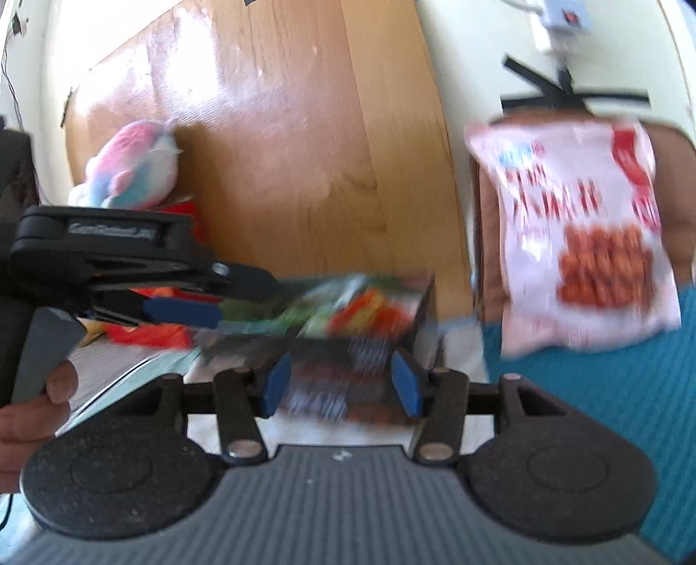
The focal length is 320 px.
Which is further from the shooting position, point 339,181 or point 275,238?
point 275,238

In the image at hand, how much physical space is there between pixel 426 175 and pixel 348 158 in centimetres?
9.1

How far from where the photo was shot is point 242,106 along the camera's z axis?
1.226 ft

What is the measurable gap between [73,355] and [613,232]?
0.760 meters

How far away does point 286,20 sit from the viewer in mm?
316

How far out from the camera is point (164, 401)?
0.228 feet

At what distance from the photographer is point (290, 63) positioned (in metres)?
0.335

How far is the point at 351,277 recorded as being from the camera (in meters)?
0.334

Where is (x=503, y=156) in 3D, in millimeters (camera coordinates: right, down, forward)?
(163, -121, 277)

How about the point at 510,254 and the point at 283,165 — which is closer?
the point at 510,254

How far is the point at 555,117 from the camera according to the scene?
26.6 cm

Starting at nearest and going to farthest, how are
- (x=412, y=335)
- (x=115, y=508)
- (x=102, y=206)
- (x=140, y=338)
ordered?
1. (x=115, y=508)
2. (x=412, y=335)
3. (x=102, y=206)
4. (x=140, y=338)

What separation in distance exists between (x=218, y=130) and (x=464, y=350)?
0.415 meters

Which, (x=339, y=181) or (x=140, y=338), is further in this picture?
(x=140, y=338)

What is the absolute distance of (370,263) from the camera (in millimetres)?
416

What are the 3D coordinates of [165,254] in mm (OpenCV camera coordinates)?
(-63, -9, 106)

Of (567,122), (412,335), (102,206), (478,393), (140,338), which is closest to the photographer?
(478,393)

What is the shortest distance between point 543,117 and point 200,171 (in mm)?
457

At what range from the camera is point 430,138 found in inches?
12.59

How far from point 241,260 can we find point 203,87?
0.268 meters

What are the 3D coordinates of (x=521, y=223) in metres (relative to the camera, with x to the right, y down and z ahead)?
(0.168, -0.051, 0.263)

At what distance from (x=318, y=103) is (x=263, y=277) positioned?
280 mm

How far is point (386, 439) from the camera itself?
21.0cm
